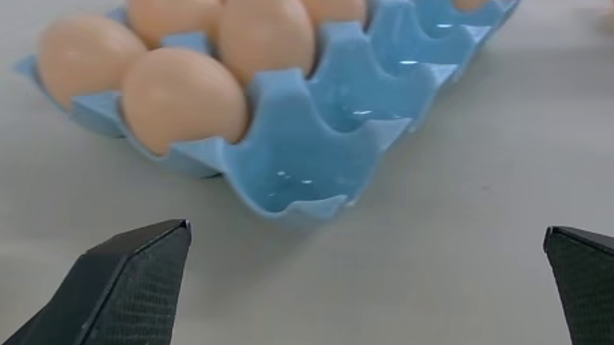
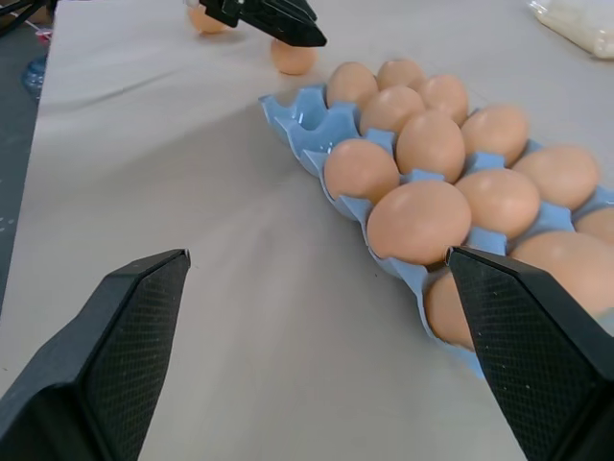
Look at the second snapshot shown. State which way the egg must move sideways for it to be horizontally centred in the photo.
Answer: left
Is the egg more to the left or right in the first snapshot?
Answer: left
